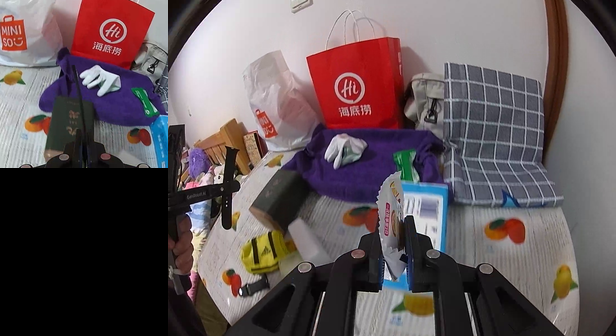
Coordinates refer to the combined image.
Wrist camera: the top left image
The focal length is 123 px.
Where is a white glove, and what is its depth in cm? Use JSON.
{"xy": [99, 80], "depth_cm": 33.7}
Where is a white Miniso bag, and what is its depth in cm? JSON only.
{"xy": [21, 22], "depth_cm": 21.7}
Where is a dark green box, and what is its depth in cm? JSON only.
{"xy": [69, 120], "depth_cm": 20.8}
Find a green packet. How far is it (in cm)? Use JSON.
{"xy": [144, 102], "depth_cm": 36.7}
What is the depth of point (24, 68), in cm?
34.9
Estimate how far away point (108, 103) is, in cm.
33.7
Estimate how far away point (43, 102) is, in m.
0.26
